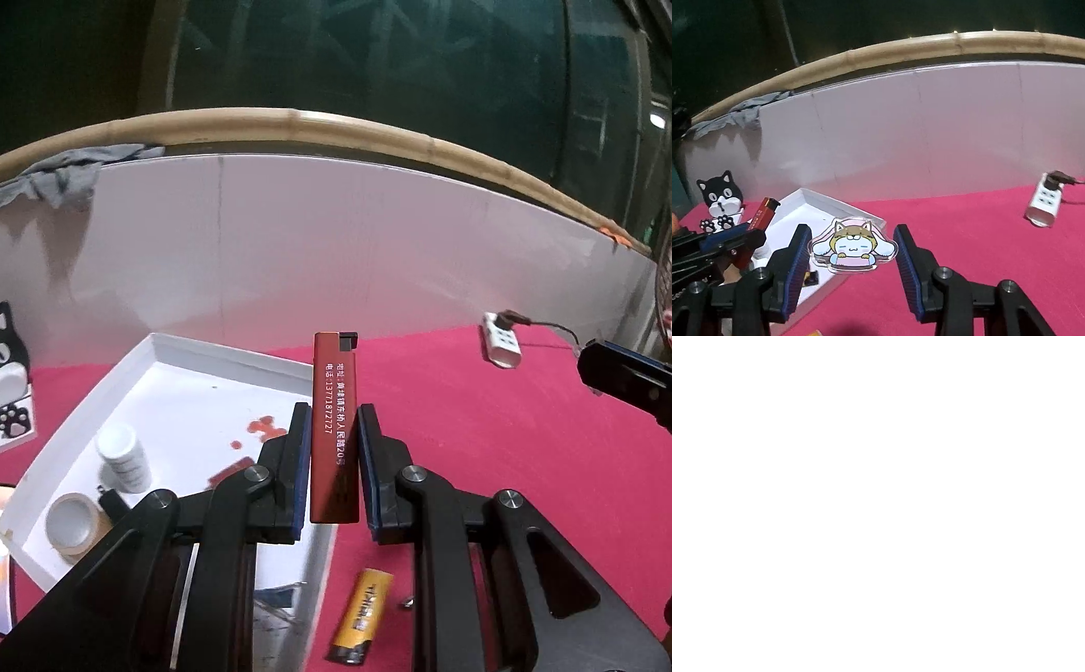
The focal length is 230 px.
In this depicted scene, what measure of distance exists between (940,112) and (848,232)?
1.068 feet

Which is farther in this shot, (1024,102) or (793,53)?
(793,53)

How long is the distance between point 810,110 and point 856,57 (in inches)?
5.35

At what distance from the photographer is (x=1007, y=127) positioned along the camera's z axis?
0.366 m

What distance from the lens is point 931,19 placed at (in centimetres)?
46.3

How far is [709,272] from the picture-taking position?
0.112m

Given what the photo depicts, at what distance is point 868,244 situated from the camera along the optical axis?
0.344ft

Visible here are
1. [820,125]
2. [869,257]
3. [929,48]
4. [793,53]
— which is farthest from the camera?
[793,53]

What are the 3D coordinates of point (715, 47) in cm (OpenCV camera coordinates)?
(-45.8, -35.7, 46.2)

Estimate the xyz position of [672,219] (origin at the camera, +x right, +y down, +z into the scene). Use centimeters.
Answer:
(-55.8, 14.4, 42.0)

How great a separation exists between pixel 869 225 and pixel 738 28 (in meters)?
0.642

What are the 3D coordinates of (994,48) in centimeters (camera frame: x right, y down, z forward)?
(22.7, -22.1, 34.7)

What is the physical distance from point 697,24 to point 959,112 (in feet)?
2.559

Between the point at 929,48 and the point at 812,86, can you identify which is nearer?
the point at 929,48

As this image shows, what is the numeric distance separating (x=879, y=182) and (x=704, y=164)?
1.726 feet

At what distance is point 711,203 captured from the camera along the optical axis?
486mm

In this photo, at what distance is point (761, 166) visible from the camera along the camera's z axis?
1.635 ft

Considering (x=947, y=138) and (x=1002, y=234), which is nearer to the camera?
(x=1002, y=234)

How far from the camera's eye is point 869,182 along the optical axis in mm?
466

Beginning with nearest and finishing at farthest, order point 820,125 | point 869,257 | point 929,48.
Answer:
point 869,257 → point 929,48 → point 820,125

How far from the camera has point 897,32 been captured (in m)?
0.486

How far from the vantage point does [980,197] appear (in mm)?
417

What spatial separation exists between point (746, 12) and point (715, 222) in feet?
1.826
